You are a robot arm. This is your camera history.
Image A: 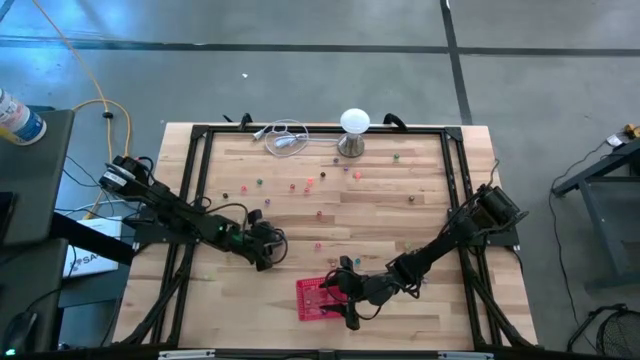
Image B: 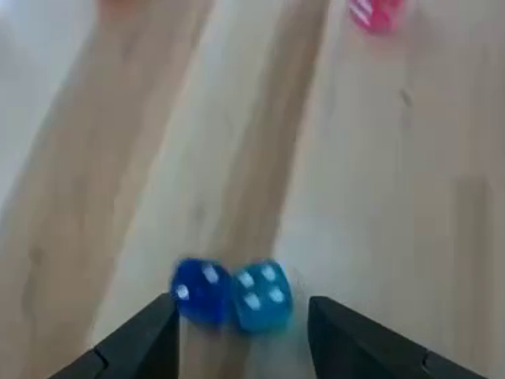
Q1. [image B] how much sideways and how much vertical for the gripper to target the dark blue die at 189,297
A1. Shift it 1.3cm to the left and 0.6cm up.

